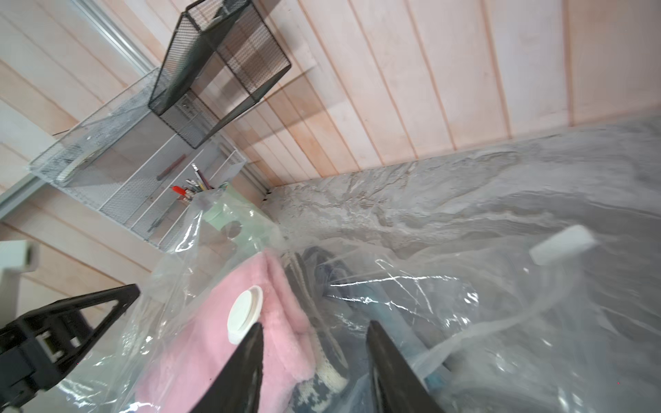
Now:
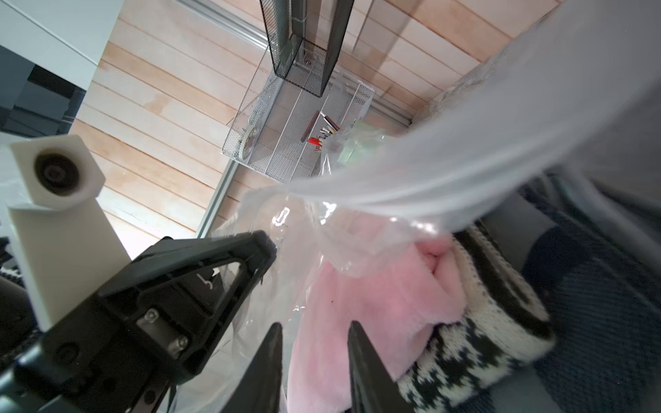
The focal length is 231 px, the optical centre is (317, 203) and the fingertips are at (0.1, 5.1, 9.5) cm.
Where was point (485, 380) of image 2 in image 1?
[318, 411]
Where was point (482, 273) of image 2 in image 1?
[322, 343]
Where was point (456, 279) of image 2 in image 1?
[310, 349]
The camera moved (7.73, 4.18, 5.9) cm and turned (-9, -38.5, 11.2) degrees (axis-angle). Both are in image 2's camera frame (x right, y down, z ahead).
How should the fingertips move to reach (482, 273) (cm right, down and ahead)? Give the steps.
Same point in image 1: (322, 343)
Lens distortion: small, but non-square pixels can throw off triangulation
Depth: about 12.6 cm
Right of the camera: about 9.1 cm
Down from the camera: about 3.6 cm
From the fingertips = (right, down, depth) - fingertips = (9.1, 3.6, 12.6) - (0.1, 5.1, 9.5) = (9.0, -1.5, 3.1) cm
Between the fingers? no
